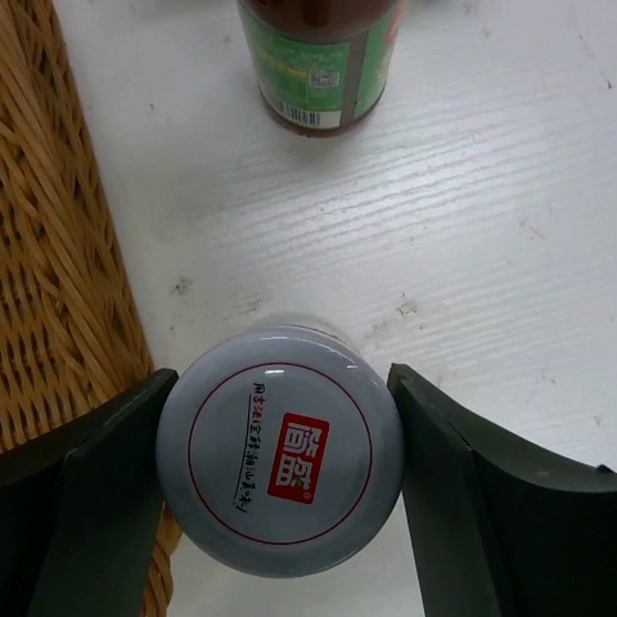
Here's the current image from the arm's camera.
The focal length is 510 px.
Prompt: For a 3.1 centimetres opening, is the grey-lidded jar narrow enough? (Y/N)
Response: N.

Prompt: Which of the green-labelled bottle or the grey-lidded jar is the shorter distance from the camera?
Response: The grey-lidded jar.

